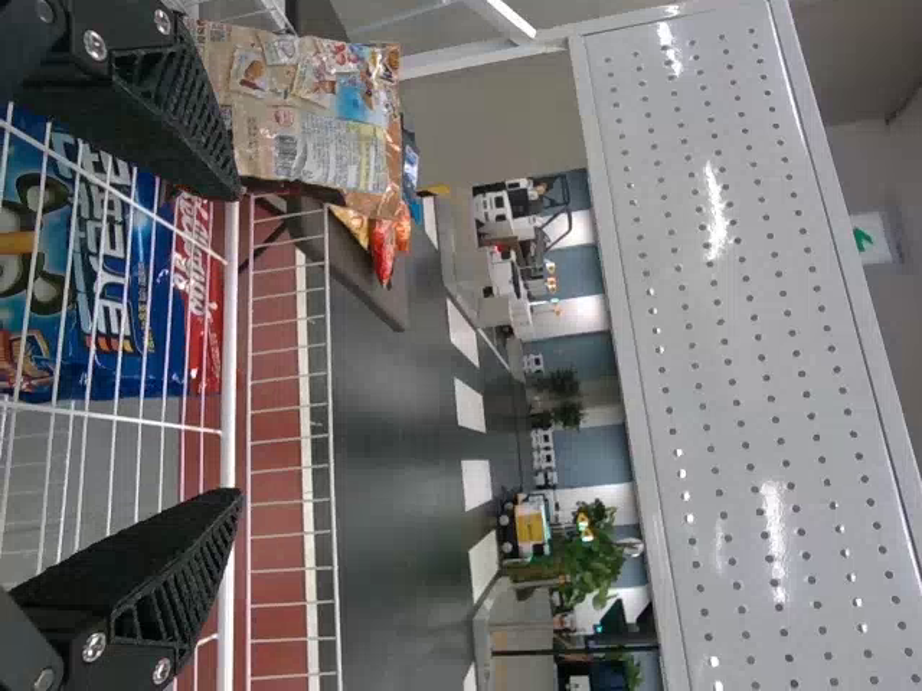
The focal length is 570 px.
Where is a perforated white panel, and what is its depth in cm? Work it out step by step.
Location: (749, 346)
Opposite edges: (620, 373), (881, 334)
Span in pixels = √((881 - 620)² + (373 - 334)²) = 264 px
True span ≈ 19.2 cm
Depth = focal length × true span / span in pixels = 570 × 19.2 / 264 = 41.5 cm
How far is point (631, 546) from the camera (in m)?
7.399
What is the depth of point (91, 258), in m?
0.445
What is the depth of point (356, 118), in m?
0.502
